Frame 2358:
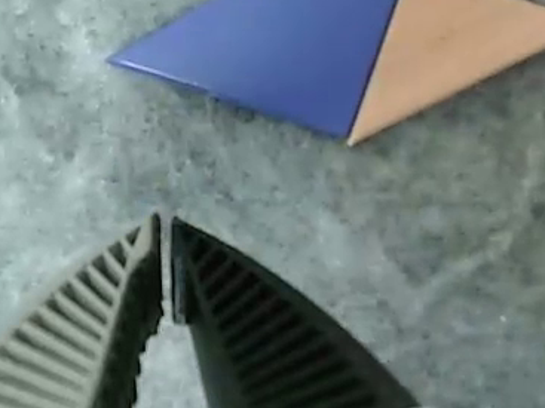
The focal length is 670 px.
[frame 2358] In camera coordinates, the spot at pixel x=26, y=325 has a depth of 9.4 cm.
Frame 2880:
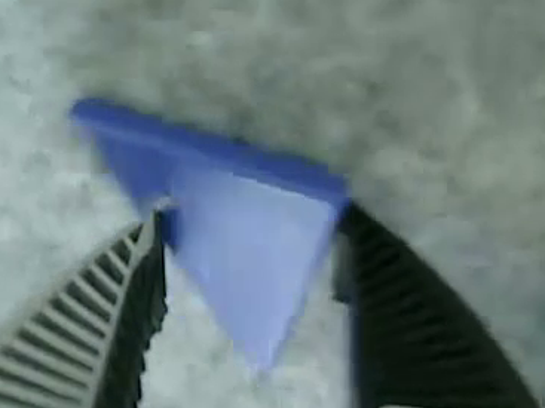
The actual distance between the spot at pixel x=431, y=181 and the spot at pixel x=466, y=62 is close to 2.5 cm.
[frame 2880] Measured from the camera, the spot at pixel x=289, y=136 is 12.8 cm away.
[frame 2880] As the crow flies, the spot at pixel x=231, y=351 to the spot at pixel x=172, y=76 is 5.9 cm.
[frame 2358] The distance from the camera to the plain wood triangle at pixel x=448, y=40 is 11.2 cm.
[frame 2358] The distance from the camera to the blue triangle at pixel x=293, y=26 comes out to 11.1 cm.
